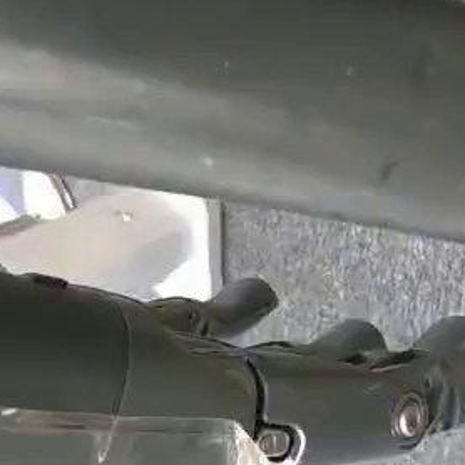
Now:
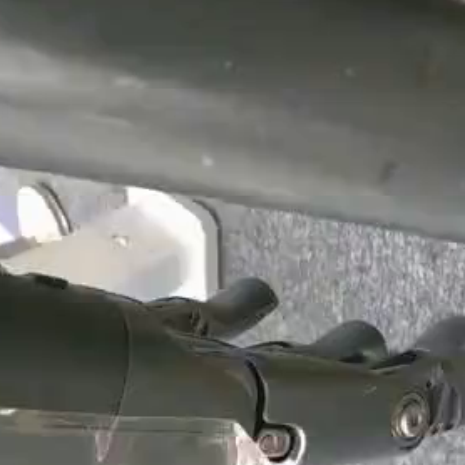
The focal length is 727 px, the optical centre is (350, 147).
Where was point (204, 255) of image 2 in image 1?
[207, 232]
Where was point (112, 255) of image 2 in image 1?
[116, 230]
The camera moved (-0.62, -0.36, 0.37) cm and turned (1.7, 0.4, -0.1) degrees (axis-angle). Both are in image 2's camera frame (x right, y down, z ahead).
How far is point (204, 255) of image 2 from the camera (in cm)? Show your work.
In image 1: (207, 232)
Lens distortion: small
With the camera's turn undone = (207, 232) rotated by (-1.7, -0.4, 0.1) degrees = (201, 254)
Shift in x = 201 - 204 = -3 px, too small to triangulate
Estimated depth: about 126.5 cm
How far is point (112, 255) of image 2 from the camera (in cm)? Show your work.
In image 1: (116, 230)
Lens distortion: small
With the camera's turn undone = (116, 230) rotated by (-1.7, -0.4, 0.1) degrees = (109, 252)
Shift in x = 109 - 112 = -3 px, too small to triangulate
Estimated depth: about 128.3 cm
